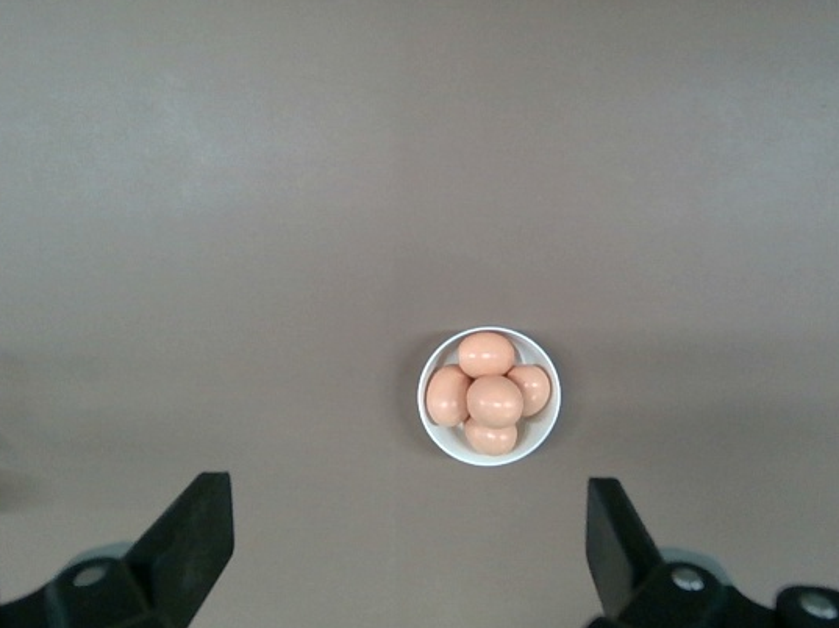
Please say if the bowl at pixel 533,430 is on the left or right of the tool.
right

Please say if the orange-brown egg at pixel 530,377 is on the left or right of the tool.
right

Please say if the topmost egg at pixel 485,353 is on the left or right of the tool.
right

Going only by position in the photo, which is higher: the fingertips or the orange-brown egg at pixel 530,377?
the orange-brown egg at pixel 530,377

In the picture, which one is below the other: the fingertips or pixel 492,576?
pixel 492,576

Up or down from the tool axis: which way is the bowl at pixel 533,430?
down

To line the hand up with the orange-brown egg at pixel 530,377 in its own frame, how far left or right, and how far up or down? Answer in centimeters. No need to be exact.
right: 8 centimeters; down: 7 centimeters

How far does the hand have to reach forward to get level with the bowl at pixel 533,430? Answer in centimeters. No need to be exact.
34 centimeters

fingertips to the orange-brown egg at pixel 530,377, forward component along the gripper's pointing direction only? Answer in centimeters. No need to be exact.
34 centimeters

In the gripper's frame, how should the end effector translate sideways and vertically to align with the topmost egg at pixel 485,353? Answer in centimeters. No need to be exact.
right: 4 centimeters; down: 5 centimeters

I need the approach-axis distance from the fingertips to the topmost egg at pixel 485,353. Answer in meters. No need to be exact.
0.33 meters

